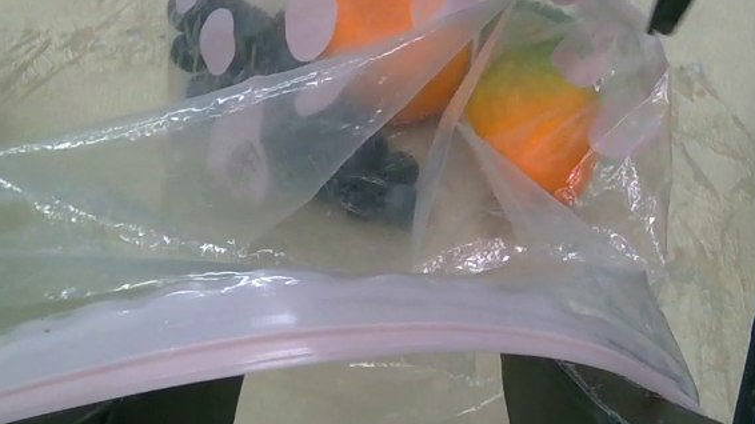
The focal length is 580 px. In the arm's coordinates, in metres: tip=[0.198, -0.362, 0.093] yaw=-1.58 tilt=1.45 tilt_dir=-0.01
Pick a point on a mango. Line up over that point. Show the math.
Mango: pixel (535, 103)
Where the gripper would land: (371, 418)
Error right in the picture ≈ 0.070 m
Error up in the picture ≈ 0.130 m
Picture right, in the arm's axes = (cos(yaw), sin(yaw)) = (cos(-1.58), sin(-1.58)) = (-0.009, -1.000)
Picture up, in the arm's axes = (-sin(yaw), cos(yaw)) = (1.000, -0.009)
Move = error right * picture right + error up * picture up = 0.070 * (-0.009, -1.000) + 0.130 * (1.000, -0.009) = (0.129, -0.071) m
New position = tip + move = (0.198, -0.362) + (0.129, -0.071) = (0.327, -0.433) m
Length of the move = sqrt(0.129^2 + (-0.071)^2) = 0.147 m
Lined up before the move (within 0.02 m)? 0.147 >= 0.02, so no
